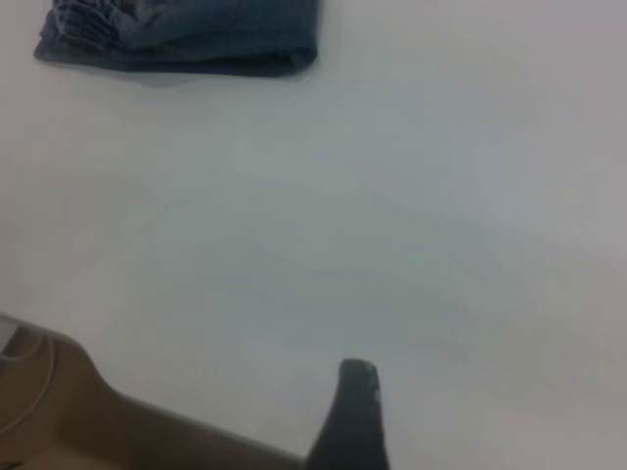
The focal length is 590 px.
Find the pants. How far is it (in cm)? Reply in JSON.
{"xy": [186, 39], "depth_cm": 52.7}
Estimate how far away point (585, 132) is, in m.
0.48
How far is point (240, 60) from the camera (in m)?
0.54
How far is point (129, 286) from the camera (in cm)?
44.5
